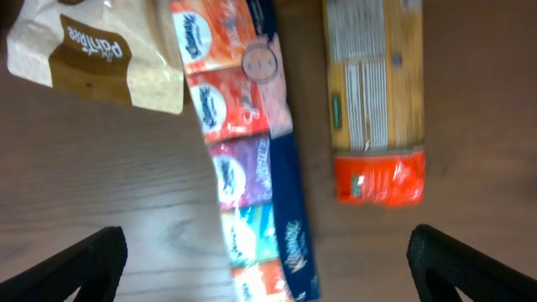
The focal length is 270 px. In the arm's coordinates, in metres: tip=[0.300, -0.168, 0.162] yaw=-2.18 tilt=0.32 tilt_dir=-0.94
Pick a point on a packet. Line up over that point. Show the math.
Packet: at (373, 33)
Where the gripper would land: (250, 176)
Gap right in the picture ≈ 0.101 m
Gap up in the picture ≈ 0.113 m
Picture right, in the arm's axes = (cos(yaw), sin(yaw)) = (cos(-2.18), sin(-2.18)) = (-0.572, -0.820)
Picture up, in the arm's axes = (-sin(yaw), cos(yaw)) = (0.820, -0.572)
Move = gap right × picture right + gap up × picture up = 0.101 × (-0.572, -0.820) + 0.113 × (0.820, -0.572) = (0.035, -0.147) m
Goal = tip + move = (0.300, -0.168) + (0.035, -0.147) = (0.335, -0.315) m
Distance to move = √(0.035² + (-0.147)²) = 0.151 m
Lined up before the move (within 0.02 m)? 0.151 ≥ 0.02, so no
